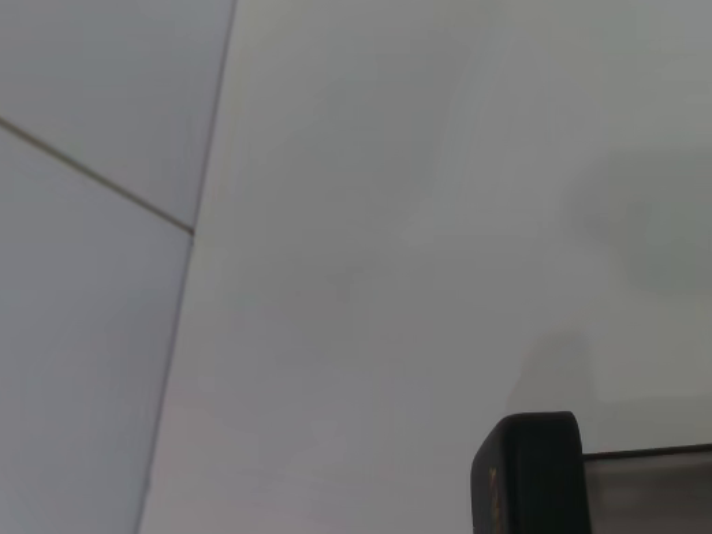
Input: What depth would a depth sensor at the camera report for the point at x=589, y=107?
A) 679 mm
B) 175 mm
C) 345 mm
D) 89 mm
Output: C)
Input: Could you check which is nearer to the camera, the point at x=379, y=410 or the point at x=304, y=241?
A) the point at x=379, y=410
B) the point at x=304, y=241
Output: A)
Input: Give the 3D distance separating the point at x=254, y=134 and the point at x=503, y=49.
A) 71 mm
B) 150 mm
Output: B)
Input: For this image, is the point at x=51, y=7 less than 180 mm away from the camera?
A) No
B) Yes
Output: A)
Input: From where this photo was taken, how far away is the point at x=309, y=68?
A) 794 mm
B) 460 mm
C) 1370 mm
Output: B)
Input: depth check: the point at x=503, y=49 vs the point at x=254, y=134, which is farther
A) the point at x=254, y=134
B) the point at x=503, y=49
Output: A)
